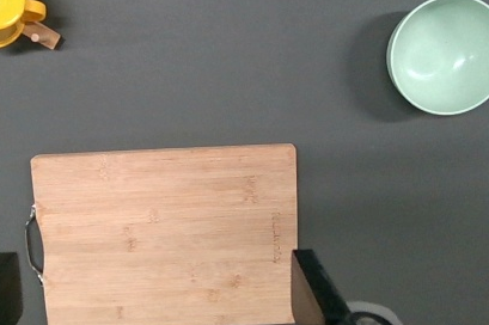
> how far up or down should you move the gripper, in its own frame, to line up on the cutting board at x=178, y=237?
Down: 5.6 in
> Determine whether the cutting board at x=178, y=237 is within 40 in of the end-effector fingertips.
Yes
